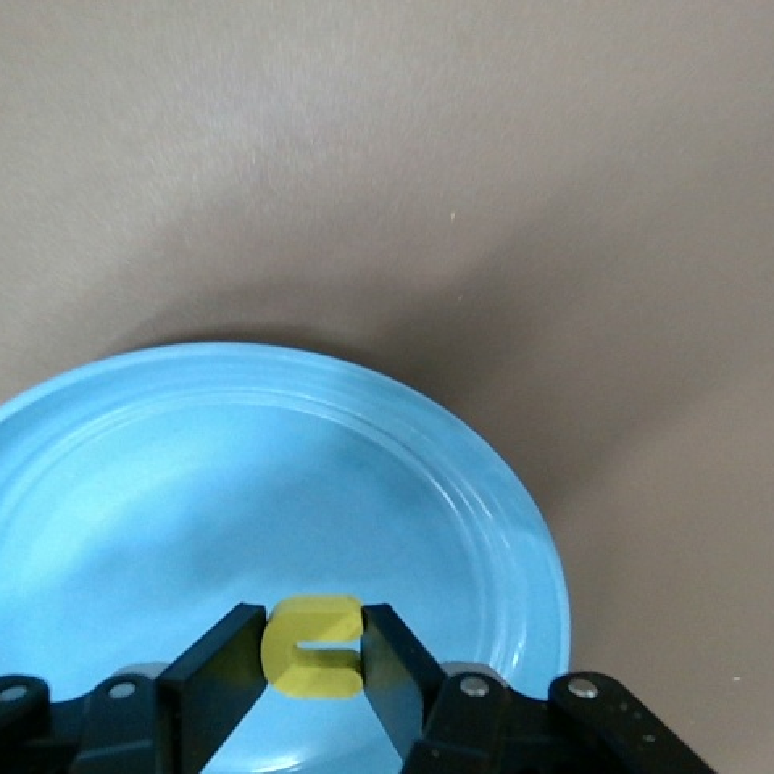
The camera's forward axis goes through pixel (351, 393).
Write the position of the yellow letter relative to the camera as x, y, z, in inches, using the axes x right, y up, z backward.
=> (-0.6, -2.2, -5.4)
